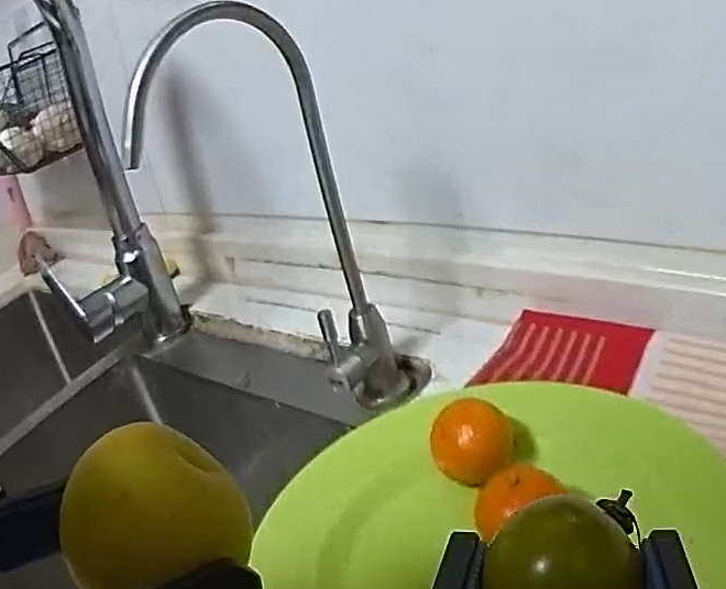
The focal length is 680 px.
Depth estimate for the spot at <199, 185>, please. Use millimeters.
653
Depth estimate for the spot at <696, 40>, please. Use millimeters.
300
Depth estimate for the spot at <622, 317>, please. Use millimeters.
392
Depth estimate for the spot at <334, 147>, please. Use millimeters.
510
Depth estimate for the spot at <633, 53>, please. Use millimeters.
328
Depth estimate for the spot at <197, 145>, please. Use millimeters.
625
